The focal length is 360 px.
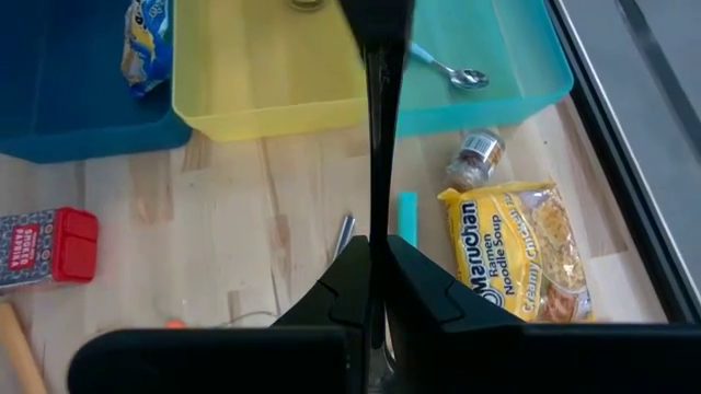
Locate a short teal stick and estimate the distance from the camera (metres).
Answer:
(408, 219), 0.346 metres

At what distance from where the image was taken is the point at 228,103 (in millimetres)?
392

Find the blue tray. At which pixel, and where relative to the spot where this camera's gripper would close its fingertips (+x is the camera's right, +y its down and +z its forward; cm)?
(66,99), offset (-32.3, -12.4, 28.1)

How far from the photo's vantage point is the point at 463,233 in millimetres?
315

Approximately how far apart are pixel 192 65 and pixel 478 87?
1.030 feet

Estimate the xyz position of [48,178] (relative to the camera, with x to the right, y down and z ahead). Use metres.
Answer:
(-0.309, -0.016, 0.363)

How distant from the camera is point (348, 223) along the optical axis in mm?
354

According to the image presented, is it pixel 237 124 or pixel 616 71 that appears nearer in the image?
pixel 237 124

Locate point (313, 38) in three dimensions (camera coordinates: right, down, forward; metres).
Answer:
(-0.041, -0.183, 0.419)

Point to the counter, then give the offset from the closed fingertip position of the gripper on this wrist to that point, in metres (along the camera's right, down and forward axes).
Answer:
[252, 219], offset (-0.107, 0.007, 0.246)

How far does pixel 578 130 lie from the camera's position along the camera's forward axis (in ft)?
1.285

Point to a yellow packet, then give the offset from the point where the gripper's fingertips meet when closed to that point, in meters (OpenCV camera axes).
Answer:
[495,250], offset (0.118, 0.031, 0.203)

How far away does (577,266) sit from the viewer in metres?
0.308

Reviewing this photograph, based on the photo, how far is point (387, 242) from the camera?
0.335 ft

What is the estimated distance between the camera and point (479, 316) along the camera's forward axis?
0.062 m

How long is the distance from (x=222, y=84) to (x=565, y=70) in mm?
354

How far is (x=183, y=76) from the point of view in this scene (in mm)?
344

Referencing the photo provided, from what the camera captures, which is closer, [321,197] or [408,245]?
[408,245]

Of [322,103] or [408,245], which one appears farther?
[322,103]

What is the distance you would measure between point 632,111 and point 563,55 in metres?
1.405

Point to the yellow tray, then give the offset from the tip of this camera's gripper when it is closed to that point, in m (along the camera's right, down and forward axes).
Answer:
(263, 76), offset (-0.107, -0.153, 0.295)

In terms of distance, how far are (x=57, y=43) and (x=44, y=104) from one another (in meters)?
0.082

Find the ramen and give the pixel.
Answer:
[526, 252]
